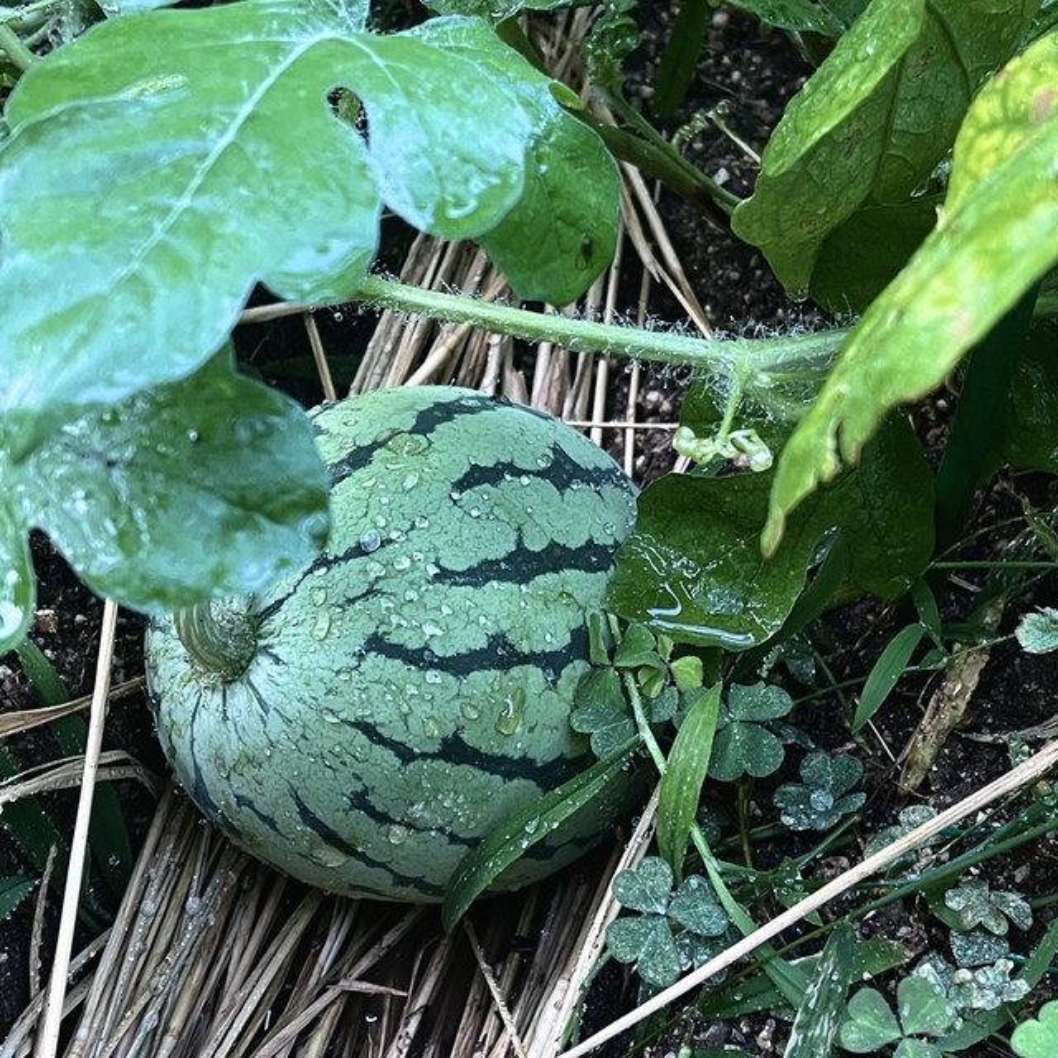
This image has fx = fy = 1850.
the clover leaf at (665, 923) width estimate (centimetres): 3.5
grip width for the hairy green stem at (615, 336) (centimetres): 0.7
the small watermelon at (405, 650) width estimate (centimetres): 15.9
